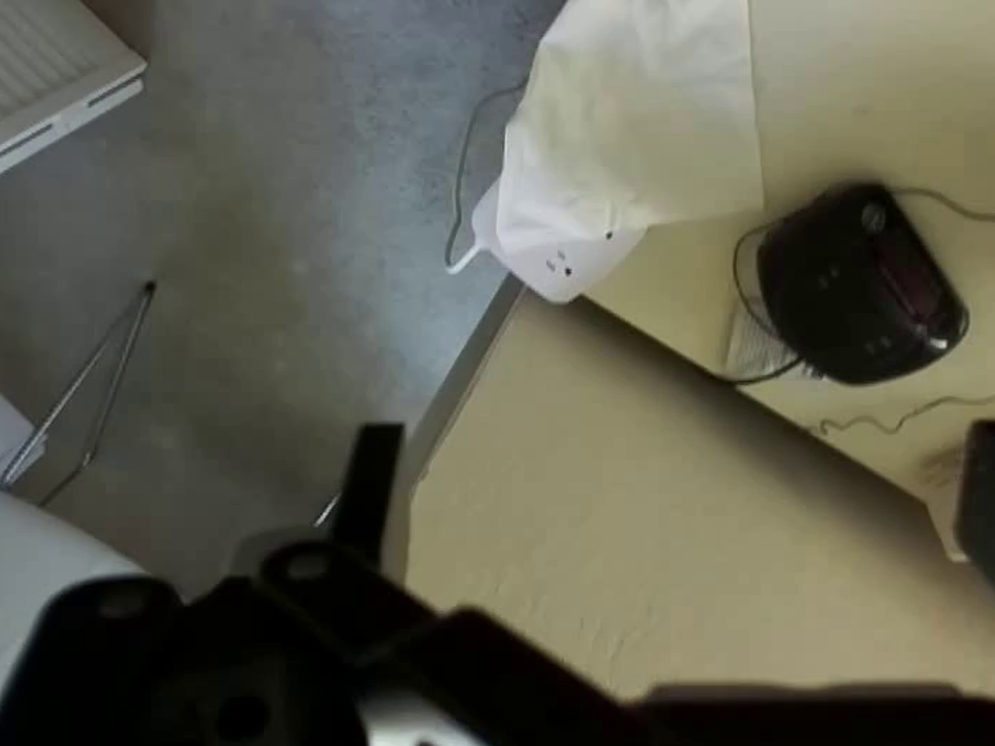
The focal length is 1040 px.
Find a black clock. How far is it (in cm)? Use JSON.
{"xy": [864, 281], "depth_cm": 65.5}
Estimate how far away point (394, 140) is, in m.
1.584
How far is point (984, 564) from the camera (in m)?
0.154
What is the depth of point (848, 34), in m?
0.636
